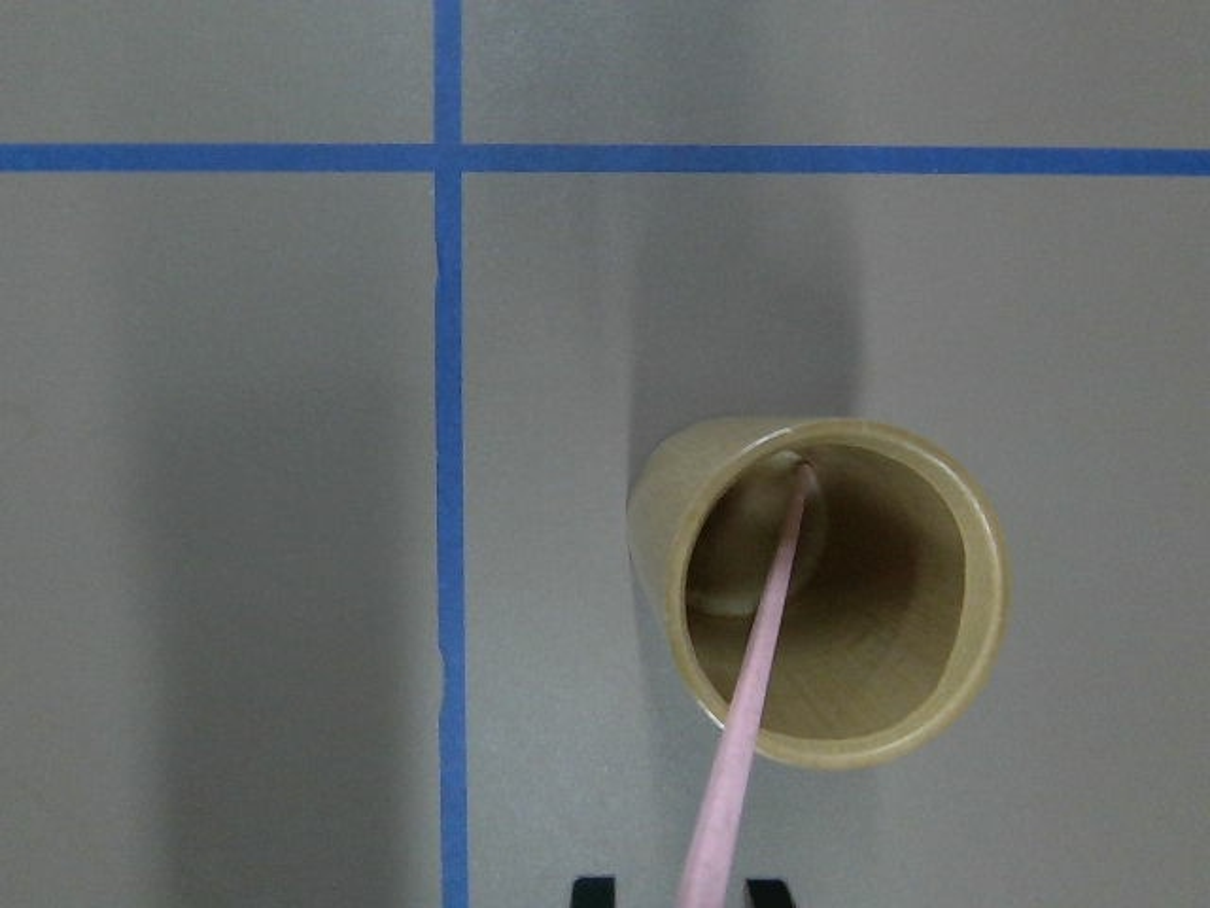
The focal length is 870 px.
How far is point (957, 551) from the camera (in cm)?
21.4
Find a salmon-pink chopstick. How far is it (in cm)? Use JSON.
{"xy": [751, 715], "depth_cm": 19.7}
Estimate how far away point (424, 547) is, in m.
0.33
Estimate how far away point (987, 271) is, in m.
0.33
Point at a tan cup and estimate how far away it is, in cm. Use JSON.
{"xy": [662, 549], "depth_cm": 21.1}
